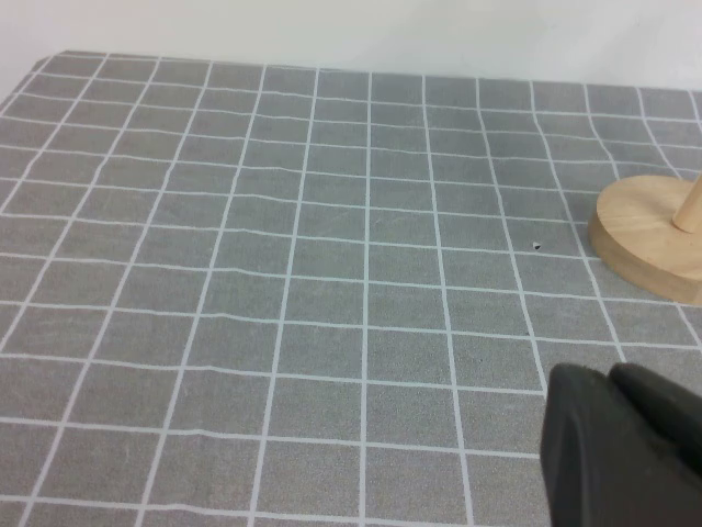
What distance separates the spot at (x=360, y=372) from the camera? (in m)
I'd estimate 0.354 m.
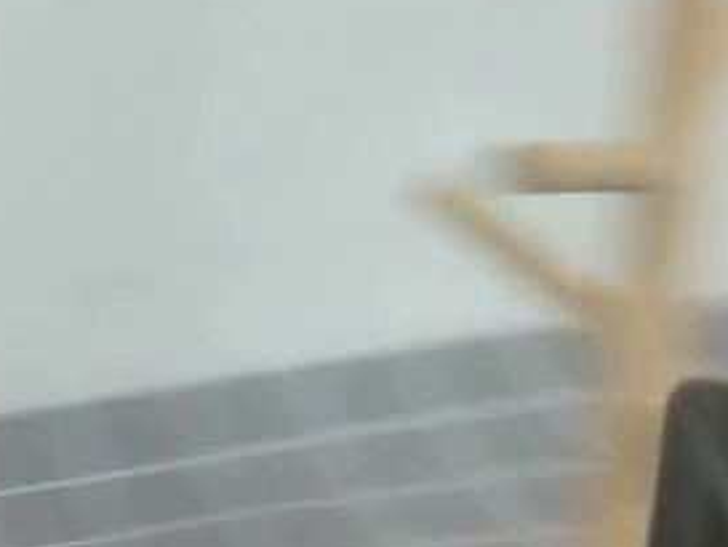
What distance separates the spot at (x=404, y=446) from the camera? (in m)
I'd estimate 0.650 m.
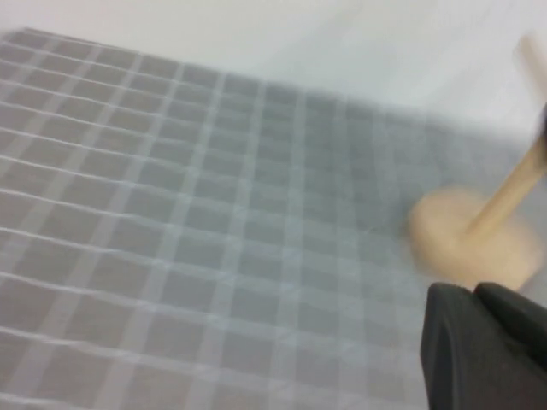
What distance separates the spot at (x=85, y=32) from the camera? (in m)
I'd estimate 0.617 m.
